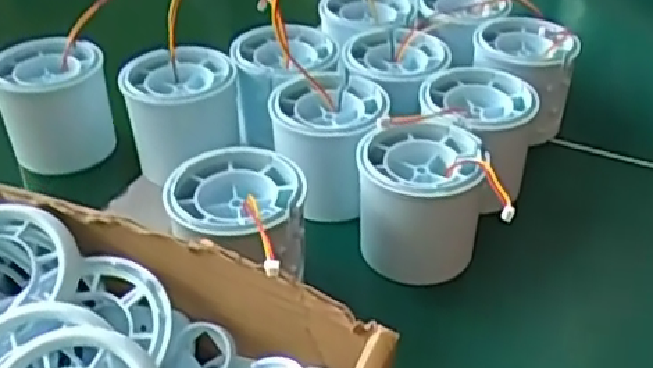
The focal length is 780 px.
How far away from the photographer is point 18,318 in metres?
0.251

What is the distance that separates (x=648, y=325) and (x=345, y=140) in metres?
0.201

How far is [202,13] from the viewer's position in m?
0.955

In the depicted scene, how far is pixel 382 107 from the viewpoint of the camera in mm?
356

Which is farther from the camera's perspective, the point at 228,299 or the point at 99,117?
the point at 99,117

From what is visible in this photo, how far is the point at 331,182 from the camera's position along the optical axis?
362 millimetres

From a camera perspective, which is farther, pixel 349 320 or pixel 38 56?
pixel 38 56

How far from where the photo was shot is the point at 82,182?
434mm

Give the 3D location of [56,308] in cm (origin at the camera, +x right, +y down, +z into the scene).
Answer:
(-8.5, 3.9, 25.1)

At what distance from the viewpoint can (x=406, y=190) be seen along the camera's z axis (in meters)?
0.310

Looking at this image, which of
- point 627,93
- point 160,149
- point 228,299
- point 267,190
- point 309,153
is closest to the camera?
point 228,299

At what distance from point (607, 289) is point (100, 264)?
0.270 meters

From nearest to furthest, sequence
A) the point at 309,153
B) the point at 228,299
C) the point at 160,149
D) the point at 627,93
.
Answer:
the point at 228,299
the point at 309,153
the point at 160,149
the point at 627,93

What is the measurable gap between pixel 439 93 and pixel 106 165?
0.608ft

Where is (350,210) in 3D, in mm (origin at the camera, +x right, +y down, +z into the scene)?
(11, 12, 366)

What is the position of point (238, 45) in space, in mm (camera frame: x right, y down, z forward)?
(-45, -72, 407)

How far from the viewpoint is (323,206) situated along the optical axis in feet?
1.209

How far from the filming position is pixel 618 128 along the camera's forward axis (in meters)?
0.673

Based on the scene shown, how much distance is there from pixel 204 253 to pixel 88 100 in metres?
0.175

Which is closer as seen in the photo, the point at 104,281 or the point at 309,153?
the point at 104,281

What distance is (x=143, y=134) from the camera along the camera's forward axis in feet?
1.282

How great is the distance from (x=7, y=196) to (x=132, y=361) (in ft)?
0.290

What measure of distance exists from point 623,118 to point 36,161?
1.568 ft
